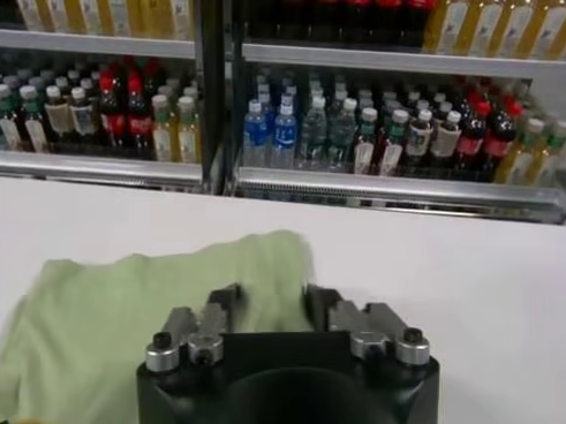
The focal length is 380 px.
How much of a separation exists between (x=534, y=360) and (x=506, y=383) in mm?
25

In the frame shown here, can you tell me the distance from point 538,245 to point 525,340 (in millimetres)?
92

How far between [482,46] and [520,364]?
896 millimetres

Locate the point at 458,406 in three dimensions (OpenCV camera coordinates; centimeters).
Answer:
(8.2, 9.1, 18.0)

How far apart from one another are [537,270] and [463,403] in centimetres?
12.3

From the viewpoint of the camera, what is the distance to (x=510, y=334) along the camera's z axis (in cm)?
21.4

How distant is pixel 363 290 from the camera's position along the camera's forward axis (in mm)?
226

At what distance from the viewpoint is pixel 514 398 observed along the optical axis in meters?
0.187

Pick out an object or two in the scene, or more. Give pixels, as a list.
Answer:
- shirt [123,311]

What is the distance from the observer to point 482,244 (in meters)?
0.268

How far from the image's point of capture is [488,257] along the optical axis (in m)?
0.260

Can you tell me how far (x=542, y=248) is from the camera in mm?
275

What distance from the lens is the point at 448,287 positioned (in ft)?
0.767

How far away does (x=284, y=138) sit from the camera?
2.872ft

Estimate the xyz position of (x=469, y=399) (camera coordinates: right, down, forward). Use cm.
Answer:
(8.8, 8.9, 18.3)
